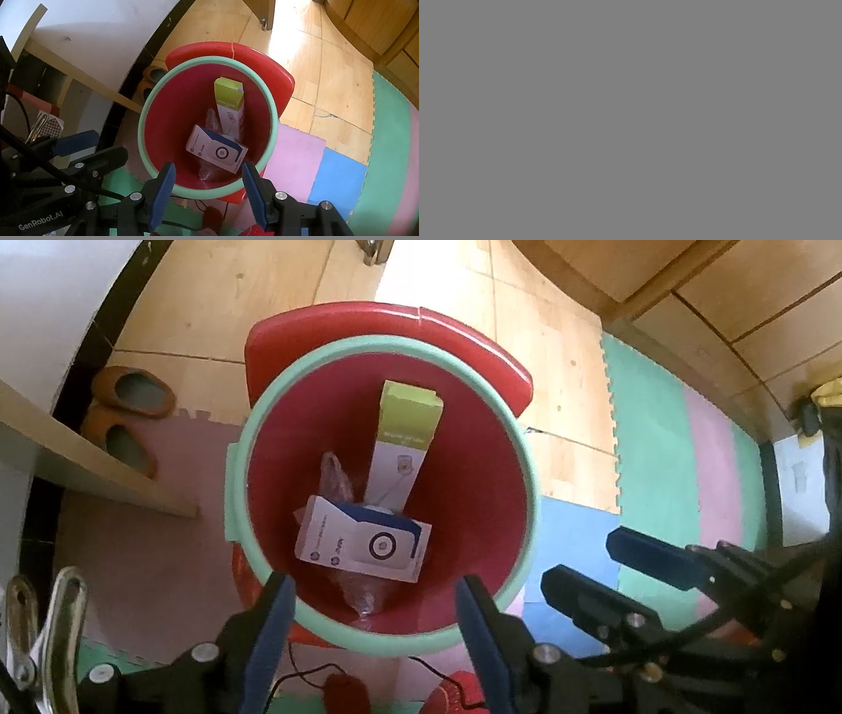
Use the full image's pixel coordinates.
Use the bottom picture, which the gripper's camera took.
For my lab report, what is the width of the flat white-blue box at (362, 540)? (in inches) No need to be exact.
3 in
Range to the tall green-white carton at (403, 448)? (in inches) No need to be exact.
14 in
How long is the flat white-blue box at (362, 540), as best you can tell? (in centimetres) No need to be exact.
15 cm
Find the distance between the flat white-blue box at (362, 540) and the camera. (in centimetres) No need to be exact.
42 cm
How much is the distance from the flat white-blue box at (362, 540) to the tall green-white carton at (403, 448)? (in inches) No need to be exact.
5 in
